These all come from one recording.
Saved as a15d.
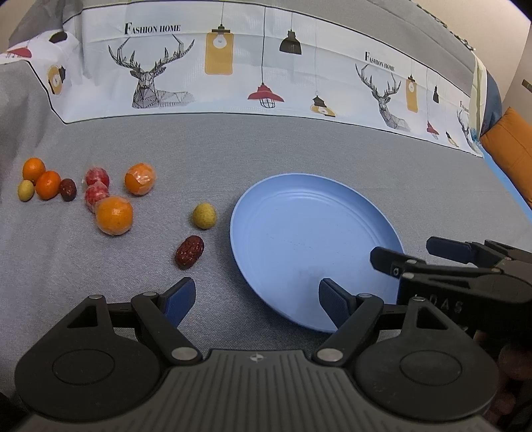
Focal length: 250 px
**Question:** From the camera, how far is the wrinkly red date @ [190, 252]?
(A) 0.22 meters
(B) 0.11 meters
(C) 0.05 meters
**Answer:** (A) 0.22 meters

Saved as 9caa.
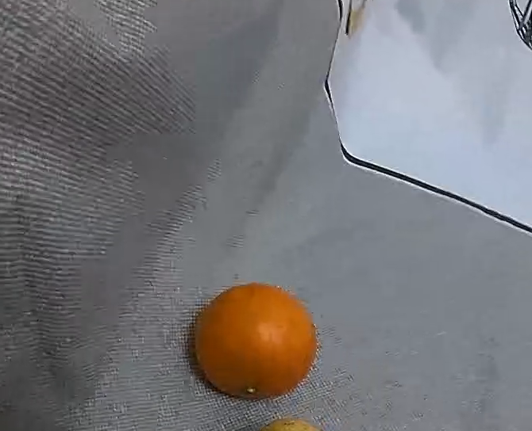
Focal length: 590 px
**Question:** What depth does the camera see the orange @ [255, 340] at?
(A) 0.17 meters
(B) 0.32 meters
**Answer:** (A) 0.17 meters

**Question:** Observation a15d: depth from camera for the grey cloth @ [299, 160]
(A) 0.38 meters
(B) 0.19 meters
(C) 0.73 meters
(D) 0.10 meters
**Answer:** (A) 0.38 meters

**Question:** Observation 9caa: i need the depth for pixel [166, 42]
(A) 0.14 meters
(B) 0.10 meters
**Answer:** (A) 0.14 meters

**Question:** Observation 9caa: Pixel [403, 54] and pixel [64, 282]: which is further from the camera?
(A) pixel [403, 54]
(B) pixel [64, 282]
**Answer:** (A) pixel [403, 54]

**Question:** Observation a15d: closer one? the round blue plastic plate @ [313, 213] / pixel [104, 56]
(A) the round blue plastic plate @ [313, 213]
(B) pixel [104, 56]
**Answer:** (A) the round blue plastic plate @ [313, 213]

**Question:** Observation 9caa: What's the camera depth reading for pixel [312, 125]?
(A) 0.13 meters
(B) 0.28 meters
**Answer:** (B) 0.28 meters

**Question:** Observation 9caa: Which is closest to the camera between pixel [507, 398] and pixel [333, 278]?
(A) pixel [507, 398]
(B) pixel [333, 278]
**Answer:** (A) pixel [507, 398]

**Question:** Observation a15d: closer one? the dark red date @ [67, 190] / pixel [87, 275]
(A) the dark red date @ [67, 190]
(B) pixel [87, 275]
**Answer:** (B) pixel [87, 275]

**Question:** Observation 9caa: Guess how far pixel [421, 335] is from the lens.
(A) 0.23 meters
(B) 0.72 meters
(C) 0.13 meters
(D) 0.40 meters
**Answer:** (A) 0.23 meters

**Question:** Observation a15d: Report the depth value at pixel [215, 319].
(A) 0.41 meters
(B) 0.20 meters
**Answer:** (B) 0.20 meters

